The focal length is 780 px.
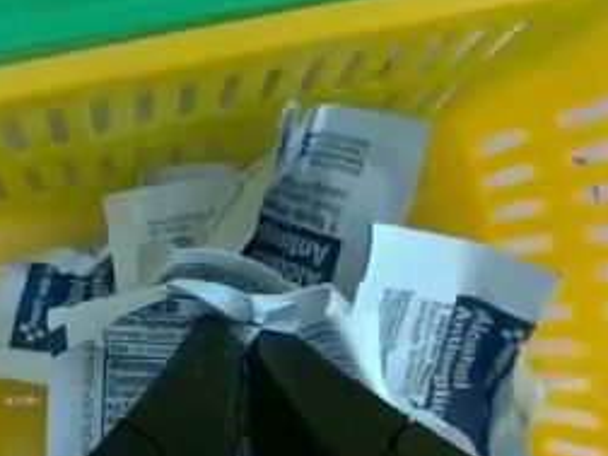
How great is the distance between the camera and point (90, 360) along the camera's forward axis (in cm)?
11.6

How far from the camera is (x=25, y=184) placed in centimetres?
14.5

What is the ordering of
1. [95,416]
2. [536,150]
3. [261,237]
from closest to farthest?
[95,416] < [261,237] < [536,150]

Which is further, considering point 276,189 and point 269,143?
point 269,143

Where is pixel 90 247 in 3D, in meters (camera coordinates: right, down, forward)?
(-0.045, 0.004, 0.160)

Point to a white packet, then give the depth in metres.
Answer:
(211, 302), 0.112 metres

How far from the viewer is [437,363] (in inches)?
5.79

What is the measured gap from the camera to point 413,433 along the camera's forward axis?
7.5cm

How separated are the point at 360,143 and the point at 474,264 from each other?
0.03m

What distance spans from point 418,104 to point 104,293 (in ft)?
0.24

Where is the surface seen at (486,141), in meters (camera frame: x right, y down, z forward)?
(0.038, -0.018, 0.175)

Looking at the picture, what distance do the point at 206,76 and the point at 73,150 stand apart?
3.0 cm

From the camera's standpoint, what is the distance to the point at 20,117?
0.12 m

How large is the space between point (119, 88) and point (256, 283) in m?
0.04

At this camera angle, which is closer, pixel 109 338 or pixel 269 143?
pixel 109 338

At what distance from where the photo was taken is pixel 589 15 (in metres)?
0.14

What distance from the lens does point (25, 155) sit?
13.2 cm

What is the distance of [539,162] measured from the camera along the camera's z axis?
0.16 m
